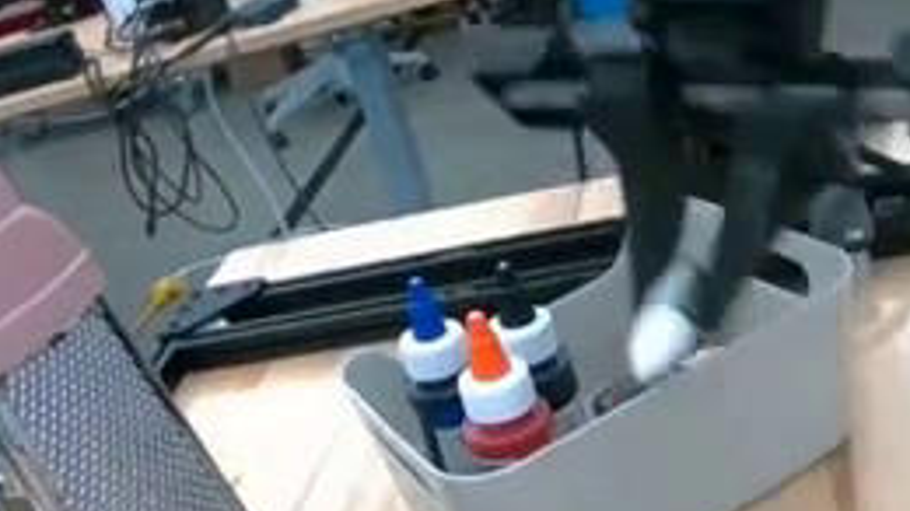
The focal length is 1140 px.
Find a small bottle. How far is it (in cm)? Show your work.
Pixel: (509, 418)
Endpoints: (501, 346), (510, 464)
Span in pixels = sqrt((510 - 501)^2 + (464 - 346)^2) = 118 px
Real span: about 4.4 cm
Distance from the camera = focal length * real span / span in pixels = 1140 * 4.4 / 118 = 42.5 cm
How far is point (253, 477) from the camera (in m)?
0.605
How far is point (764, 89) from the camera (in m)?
0.373
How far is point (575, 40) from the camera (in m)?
0.404
